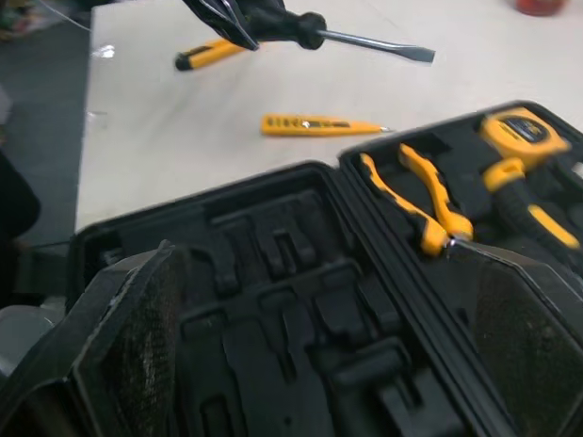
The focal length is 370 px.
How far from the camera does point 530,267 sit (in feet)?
0.23

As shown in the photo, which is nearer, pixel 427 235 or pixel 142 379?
pixel 142 379

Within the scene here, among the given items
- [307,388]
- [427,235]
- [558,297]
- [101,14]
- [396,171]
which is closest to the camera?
[558,297]

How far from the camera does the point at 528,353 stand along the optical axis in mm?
67

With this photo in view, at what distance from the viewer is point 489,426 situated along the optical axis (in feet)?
0.53

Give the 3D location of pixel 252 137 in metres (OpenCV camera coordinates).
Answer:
(-0.036, -0.076, 0.347)

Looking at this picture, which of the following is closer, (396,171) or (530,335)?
(530,335)

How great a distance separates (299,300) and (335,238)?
1.92 inches

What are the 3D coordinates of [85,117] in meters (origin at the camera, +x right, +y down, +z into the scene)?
(-0.223, -0.109, 0.399)

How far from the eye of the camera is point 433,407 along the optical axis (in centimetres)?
17.3

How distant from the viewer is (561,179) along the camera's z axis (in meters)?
0.25

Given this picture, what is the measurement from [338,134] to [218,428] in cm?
25.1

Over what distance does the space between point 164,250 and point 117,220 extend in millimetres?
199

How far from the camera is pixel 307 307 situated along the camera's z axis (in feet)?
0.70

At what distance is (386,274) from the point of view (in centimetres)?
21.5

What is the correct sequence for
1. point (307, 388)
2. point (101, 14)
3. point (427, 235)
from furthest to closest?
1. point (101, 14)
2. point (427, 235)
3. point (307, 388)

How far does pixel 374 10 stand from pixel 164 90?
314mm

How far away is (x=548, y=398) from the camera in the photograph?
0.203 feet

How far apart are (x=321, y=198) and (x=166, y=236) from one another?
111 mm

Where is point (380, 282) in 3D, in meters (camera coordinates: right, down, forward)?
(0.052, 0.037, 0.216)

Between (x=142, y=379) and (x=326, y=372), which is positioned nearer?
(x=142, y=379)

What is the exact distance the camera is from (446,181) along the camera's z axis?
25.8 cm

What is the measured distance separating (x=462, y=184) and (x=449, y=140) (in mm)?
46
